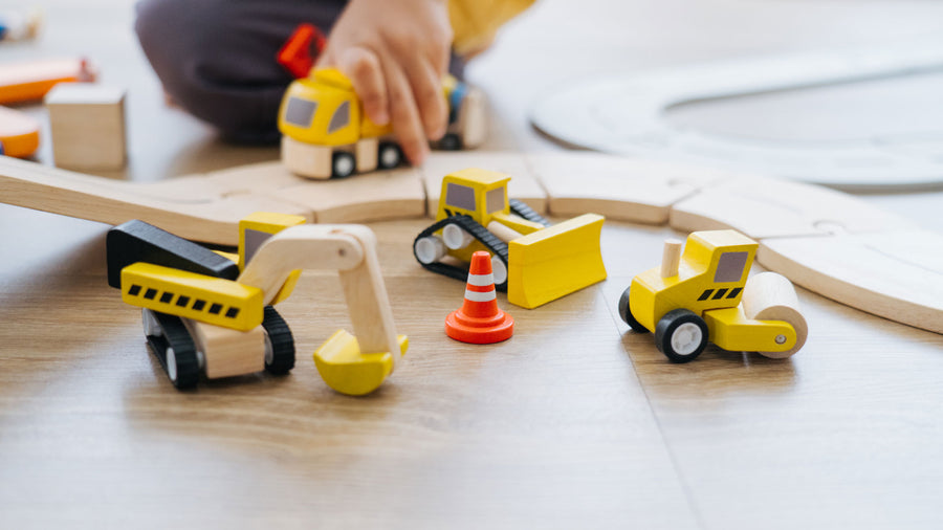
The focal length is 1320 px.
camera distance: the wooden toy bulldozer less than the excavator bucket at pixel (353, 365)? No
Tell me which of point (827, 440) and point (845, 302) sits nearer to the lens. Point (827, 440)
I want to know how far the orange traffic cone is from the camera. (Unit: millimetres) 505mm
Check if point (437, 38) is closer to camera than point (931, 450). No
